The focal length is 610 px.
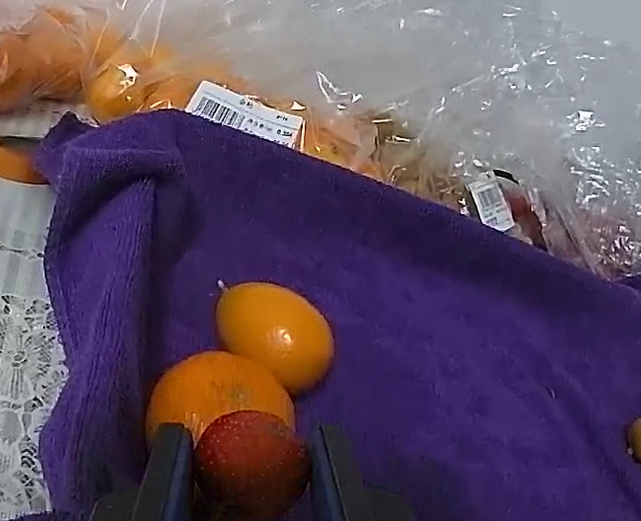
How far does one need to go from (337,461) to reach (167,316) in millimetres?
112

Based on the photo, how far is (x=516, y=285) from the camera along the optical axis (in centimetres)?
31.9

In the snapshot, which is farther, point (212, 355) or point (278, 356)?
point (278, 356)

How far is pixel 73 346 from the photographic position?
0.157 metres

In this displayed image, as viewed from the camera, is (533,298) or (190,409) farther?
(533,298)

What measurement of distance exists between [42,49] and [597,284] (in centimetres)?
33.5

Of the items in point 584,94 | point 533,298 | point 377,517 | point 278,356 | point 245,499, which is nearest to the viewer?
point 377,517

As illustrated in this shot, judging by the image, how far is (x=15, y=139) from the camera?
24.2 cm

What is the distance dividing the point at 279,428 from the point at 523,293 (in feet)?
0.778

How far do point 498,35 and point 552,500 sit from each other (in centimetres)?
29.3

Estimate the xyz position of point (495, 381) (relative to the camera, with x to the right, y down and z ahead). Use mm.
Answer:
(80, 53, 262)

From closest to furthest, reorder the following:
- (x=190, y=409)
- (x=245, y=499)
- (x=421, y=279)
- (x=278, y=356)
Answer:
(x=245, y=499) < (x=190, y=409) < (x=278, y=356) < (x=421, y=279)

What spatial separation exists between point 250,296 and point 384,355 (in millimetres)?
73

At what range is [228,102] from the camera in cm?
29.9

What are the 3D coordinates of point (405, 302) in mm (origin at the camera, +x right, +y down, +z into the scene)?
(40, 19, 279)

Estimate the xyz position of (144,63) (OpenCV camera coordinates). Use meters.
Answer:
(-0.088, -0.101, 0.288)

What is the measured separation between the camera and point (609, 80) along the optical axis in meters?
0.366

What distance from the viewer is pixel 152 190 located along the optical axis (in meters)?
0.199

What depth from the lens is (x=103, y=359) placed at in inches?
5.33

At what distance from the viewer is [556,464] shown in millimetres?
236

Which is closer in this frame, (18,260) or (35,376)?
(35,376)

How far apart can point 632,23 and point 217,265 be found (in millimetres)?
436

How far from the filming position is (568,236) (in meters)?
0.373
